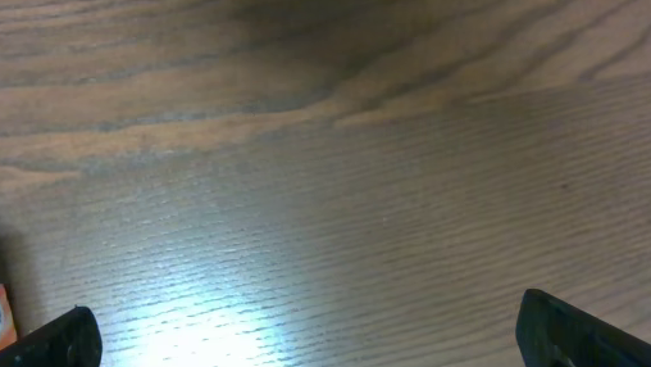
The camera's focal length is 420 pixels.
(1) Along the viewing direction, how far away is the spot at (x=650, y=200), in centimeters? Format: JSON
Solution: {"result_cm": 26.1}
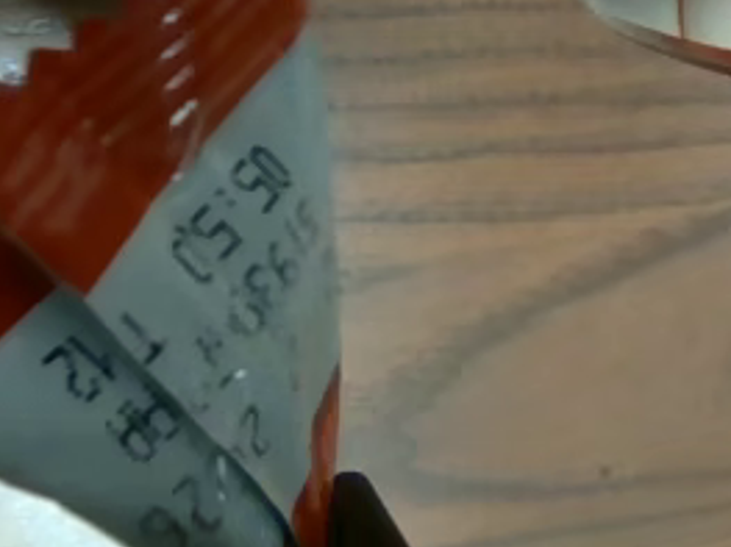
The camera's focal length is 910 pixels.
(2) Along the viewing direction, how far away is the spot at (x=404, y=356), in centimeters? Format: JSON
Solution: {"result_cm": 17.1}
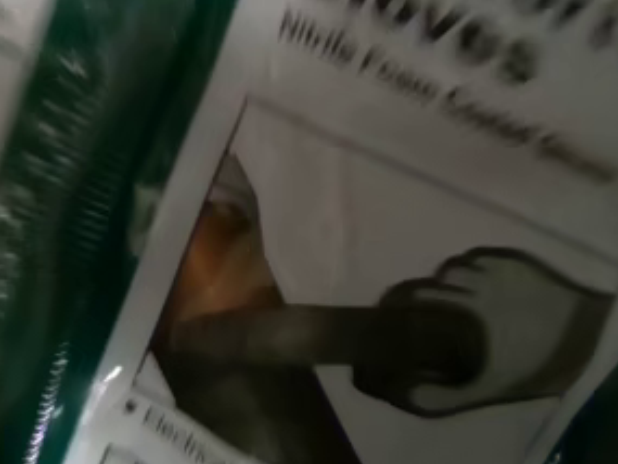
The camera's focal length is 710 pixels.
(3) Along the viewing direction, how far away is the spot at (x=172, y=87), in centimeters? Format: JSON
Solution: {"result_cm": 7.9}
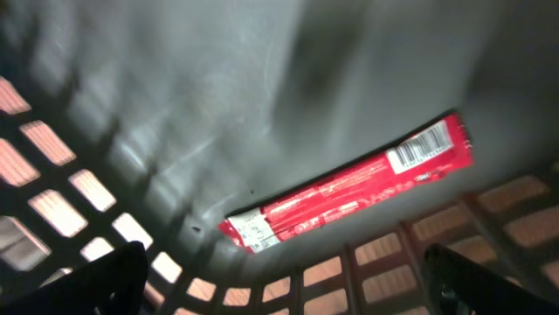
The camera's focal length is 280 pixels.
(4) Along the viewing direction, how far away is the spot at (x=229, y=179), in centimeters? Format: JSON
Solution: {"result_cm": 17.5}
